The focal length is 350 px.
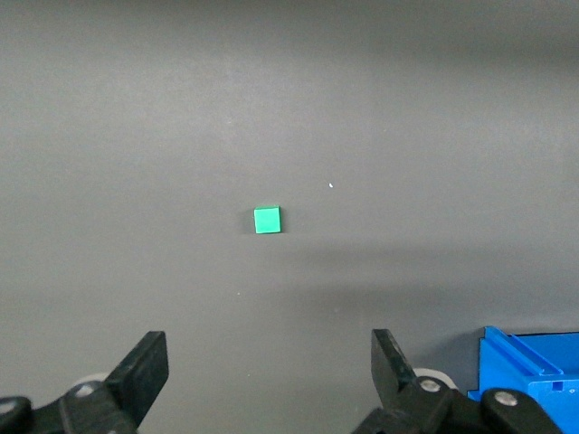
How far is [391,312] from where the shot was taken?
0.57 metres

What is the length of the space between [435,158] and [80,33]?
55.2 centimetres

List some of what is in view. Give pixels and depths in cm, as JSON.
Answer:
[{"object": "green cube", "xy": [267, 221], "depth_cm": 53.0}]

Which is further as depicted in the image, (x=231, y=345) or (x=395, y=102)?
(x=231, y=345)

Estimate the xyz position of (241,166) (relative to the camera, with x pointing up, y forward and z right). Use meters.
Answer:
(0.082, 0.531, -0.077)

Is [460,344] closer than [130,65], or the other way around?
[130,65]

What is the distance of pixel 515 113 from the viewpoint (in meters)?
0.53

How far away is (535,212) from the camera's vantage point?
1.799 feet

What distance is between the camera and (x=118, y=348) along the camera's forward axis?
570 millimetres

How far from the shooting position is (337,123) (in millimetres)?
523

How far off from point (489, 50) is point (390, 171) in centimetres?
22.6

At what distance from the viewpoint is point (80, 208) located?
0.54 meters

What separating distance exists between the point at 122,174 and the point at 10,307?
0.943 feet

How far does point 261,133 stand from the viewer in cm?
52.3

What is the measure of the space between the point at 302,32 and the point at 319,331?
0.46 m

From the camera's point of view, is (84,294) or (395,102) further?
(84,294)

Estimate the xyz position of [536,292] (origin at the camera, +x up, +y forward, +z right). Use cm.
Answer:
(-11.7, 56.8, 40.0)

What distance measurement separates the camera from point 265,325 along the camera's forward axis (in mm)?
569
